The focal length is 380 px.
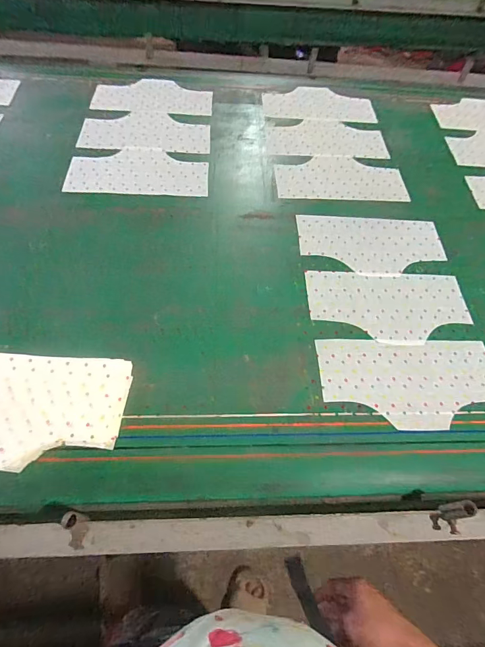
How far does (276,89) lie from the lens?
3.838 ft

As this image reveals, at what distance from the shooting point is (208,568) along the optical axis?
1274 mm

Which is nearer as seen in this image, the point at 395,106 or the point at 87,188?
the point at 87,188

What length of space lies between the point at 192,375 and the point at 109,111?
820 millimetres

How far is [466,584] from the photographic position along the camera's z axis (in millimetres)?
1375

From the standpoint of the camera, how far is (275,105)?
43.77 inches

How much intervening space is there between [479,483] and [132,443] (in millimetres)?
566

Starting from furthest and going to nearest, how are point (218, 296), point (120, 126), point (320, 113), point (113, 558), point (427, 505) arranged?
point (113, 558) > point (320, 113) > point (120, 126) > point (218, 296) > point (427, 505)

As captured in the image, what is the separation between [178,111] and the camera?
1.057 m

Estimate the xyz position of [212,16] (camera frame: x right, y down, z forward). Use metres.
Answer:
(-0.127, -1.299, 1.605)

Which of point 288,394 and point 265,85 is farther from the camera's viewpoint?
point 265,85

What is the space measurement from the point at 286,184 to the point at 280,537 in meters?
0.755

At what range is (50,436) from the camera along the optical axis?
0.549 m

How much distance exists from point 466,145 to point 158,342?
104.4 centimetres

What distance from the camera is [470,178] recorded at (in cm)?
101.0

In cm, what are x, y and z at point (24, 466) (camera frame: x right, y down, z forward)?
(-30.9, 20.3, 53.6)

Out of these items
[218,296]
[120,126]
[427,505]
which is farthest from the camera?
[120,126]

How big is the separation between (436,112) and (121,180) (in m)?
0.987

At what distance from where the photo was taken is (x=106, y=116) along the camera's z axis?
1.020 meters

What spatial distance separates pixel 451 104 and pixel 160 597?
1829 millimetres

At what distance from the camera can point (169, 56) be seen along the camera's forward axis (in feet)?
3.938

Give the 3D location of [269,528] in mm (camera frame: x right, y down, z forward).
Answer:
(40, 299, 554)

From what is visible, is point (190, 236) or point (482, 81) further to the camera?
point (482, 81)
